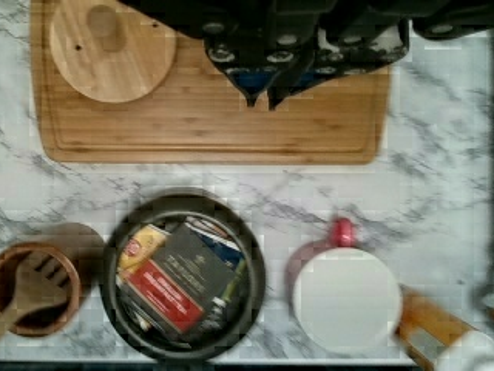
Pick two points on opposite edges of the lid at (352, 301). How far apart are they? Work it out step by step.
Real size ≈ 11.2 cm
Endpoints: (294, 301), (400, 301)
Size in the image = 400 - 294 = 106 px
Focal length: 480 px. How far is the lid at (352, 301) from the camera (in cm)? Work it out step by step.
Depth = focal length * real size / size in the image = 480 * 11.2 / 106 = 50.7 cm
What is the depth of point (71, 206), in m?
0.590
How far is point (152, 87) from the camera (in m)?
0.541
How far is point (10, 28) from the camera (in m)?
0.586
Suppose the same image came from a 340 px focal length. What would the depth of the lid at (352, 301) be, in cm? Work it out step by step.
Depth = focal length * real size / size in the image = 340 * 11.2 / 106 = 35.9 cm
